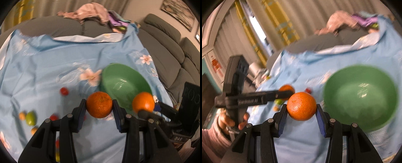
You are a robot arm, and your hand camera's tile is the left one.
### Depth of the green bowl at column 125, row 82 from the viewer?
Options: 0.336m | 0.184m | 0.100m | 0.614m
0.336m

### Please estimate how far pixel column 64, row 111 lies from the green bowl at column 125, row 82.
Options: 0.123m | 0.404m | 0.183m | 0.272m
0.272m

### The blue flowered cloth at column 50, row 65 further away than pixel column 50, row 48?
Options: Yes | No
No

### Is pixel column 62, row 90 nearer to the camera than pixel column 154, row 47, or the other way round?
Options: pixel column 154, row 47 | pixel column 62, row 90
pixel column 62, row 90

